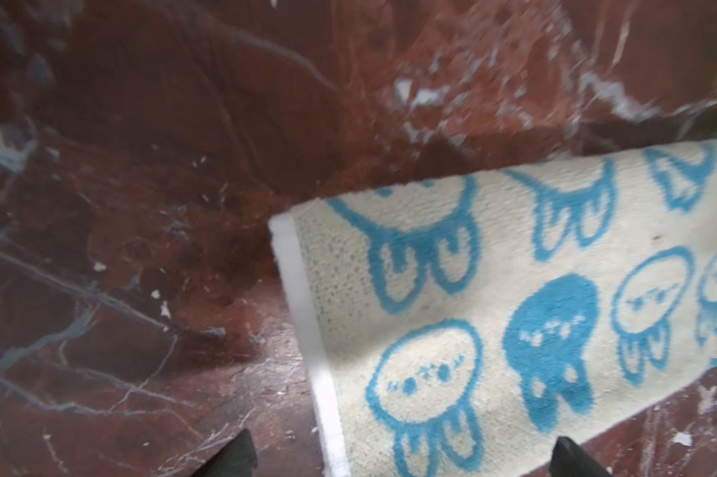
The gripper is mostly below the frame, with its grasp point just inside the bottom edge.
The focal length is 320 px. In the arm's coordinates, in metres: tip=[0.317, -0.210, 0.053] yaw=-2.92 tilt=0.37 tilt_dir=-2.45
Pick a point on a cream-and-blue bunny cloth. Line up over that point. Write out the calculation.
Cream-and-blue bunny cloth: at (507, 304)
Going straight down, the gripper lands at: (377, 407)
Gap right in the image ≈ 0.053 m
Gap up in the image ≈ 0.030 m
Image right, in the arm's axes = (cos(yaw), sin(yaw)) = (cos(-2.92), sin(-2.92)) = (-0.976, -0.220)
Image up, in the arm's axes = (-sin(yaw), cos(yaw)) = (0.220, -0.976)
Move = gap right · image right + gap up · image up = 0.053 · (-0.976, -0.220) + 0.030 · (0.220, -0.976) = (-0.045, -0.041) m
New position = tip + move = (0.317, -0.210) + (-0.045, -0.041) = (0.272, -0.251) m
Length of the move = √((-0.045)² + (-0.041)²) = 0.061 m
Lined up to begin with (within 0.02 m)? 0.061 ≥ 0.02, so no
